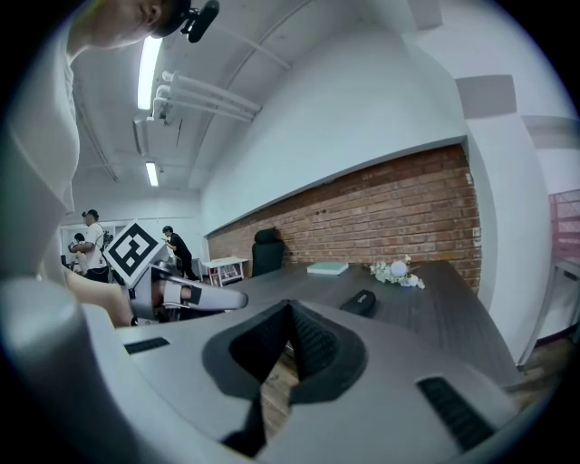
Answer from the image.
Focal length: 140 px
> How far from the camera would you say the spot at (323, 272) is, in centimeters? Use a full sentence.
The spot at (323, 272) sits 85.1 cm from the camera.
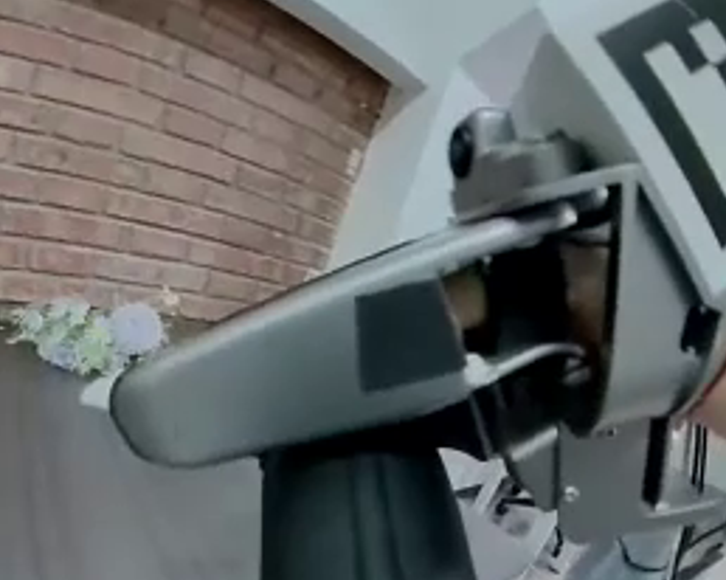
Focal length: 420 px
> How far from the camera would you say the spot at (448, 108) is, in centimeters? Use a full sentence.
The spot at (448, 108) sits 98.4 cm from the camera.
